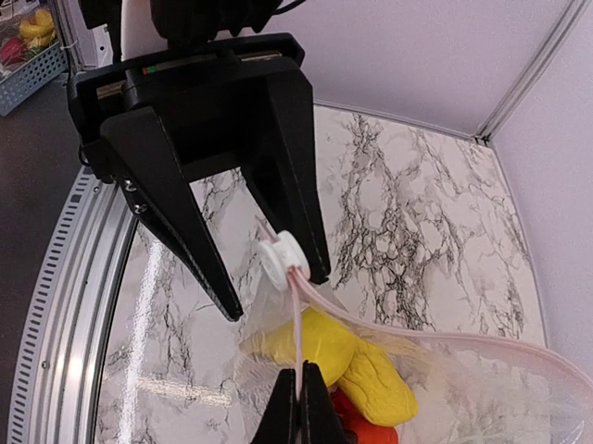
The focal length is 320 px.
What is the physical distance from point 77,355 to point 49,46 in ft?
2.152

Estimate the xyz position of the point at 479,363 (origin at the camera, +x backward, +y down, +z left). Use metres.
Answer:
(-0.393, 0.219, -0.291)

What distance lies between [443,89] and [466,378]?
588 mm

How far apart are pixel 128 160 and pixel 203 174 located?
62 mm

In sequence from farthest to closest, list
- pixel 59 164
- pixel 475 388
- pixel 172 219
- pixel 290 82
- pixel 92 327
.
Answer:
pixel 59 164, pixel 475 388, pixel 92 327, pixel 290 82, pixel 172 219

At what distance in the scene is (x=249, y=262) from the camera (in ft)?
1.398

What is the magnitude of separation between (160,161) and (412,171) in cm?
54.3

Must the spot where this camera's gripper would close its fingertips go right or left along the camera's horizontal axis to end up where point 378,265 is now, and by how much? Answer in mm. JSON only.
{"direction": "right", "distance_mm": 130}

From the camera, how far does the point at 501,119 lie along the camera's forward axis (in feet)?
2.100

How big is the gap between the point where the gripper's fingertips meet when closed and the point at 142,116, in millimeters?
99

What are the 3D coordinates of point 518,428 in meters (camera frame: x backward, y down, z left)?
(-0.339, 0.333, -0.366)

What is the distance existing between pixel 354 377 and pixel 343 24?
0.575 meters

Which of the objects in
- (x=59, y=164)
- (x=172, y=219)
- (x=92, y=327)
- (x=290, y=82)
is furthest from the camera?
(x=59, y=164)

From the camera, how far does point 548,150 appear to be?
498mm

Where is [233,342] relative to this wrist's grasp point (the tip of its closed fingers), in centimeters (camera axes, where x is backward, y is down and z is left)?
(-27.6, 9.9, 7.0)

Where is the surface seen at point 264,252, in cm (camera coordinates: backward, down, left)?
(-11.7, 1.2, 0.9)

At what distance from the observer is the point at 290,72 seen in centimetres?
11.8

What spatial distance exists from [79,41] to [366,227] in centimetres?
72.0

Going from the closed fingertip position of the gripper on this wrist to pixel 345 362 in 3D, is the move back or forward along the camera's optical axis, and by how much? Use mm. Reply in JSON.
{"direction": "forward", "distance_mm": 106}

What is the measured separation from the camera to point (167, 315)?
37.2cm

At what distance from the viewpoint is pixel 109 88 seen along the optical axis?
0.100 meters

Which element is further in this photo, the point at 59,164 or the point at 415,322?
the point at 59,164

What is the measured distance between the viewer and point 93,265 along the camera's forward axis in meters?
0.384

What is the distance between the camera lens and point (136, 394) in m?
0.315

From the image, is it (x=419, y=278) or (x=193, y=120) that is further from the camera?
(x=419, y=278)

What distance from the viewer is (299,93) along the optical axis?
11.8 centimetres

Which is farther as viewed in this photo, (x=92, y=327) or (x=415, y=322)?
(x=415, y=322)
